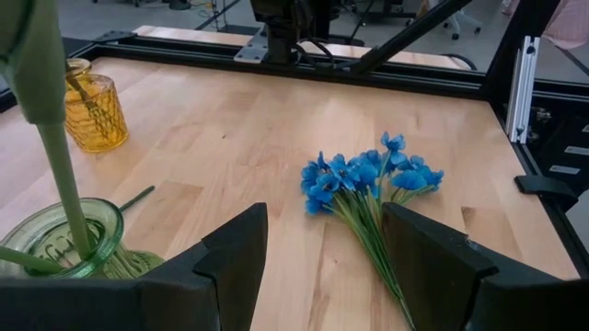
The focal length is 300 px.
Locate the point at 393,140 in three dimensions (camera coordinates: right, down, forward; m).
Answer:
(0.103, -0.030, 0.318)

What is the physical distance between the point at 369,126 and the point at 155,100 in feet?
1.114

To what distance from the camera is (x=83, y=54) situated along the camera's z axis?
559 millimetres

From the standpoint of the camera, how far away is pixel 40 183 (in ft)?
1.107

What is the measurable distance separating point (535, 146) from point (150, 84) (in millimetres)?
694

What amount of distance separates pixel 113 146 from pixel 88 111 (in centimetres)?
5.6

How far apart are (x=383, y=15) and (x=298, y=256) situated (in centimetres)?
392.5

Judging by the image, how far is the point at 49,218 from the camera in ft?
0.465

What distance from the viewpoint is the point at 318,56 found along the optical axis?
561mm

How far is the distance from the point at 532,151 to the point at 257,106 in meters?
0.501

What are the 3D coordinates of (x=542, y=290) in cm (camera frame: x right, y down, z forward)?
(3.6, 1.8, 4.4)

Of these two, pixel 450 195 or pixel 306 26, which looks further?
pixel 306 26

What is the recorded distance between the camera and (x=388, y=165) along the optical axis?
325 mm

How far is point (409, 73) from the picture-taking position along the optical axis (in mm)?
542

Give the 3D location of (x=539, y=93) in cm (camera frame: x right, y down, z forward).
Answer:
(40.2, -12.5, 48.9)

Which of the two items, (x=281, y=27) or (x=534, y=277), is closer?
(x=534, y=277)

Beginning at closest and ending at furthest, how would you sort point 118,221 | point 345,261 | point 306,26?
point 118,221 → point 345,261 → point 306,26

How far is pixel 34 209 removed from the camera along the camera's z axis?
0.310m

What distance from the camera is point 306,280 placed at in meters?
0.260

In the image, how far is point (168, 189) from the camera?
0.336 m

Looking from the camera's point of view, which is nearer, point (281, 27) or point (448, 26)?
point (281, 27)

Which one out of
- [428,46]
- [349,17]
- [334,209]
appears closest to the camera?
[334,209]

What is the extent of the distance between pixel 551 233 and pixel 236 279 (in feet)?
1.191
